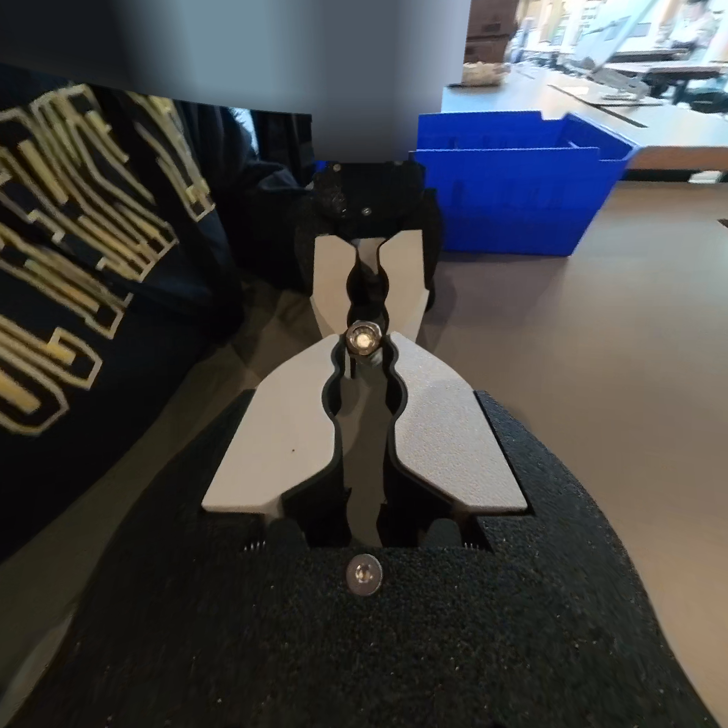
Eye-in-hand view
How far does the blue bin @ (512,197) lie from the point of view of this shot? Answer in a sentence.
Measured from the camera, the blue bin @ (512,197) is 29.3 cm away.

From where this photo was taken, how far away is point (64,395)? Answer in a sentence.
Seen from the camera, point (64,395) lies at a depth of 14.5 cm.

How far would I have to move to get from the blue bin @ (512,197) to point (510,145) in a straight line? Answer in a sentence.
Between the blue bin @ (512,197) and point (510,145), the distance is 19.5 cm.

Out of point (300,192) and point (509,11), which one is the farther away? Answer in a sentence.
Of point (300,192) and point (509,11), the one farther from the camera is point (509,11).

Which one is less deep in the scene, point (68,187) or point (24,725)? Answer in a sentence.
Comparing how far point (68,187) and point (24,725) are from the camera, the nearer is point (24,725).

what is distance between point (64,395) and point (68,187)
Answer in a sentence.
Between point (64,395) and point (68,187), the distance is 10.5 cm.

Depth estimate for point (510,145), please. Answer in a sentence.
Along the camera's viewing axis, point (510,145) is 41.8 cm out.

